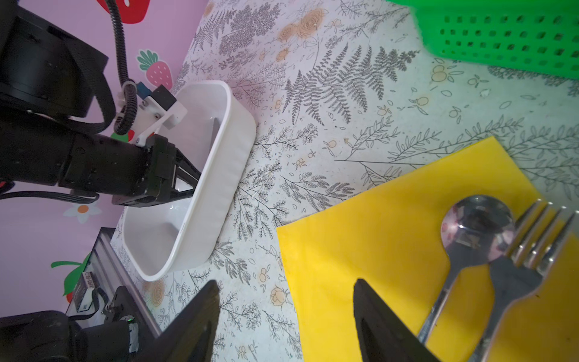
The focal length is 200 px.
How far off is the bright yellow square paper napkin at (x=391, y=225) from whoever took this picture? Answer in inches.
Around 6.7 inches
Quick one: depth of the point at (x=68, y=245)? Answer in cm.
Around 47.2 centimetres
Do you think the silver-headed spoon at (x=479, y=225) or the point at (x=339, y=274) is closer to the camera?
The silver-headed spoon at (x=479, y=225)
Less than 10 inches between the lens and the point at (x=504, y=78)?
Yes
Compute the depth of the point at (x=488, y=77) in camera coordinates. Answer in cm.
Around 16.3 centimetres
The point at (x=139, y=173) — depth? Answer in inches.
Around 8.7 inches
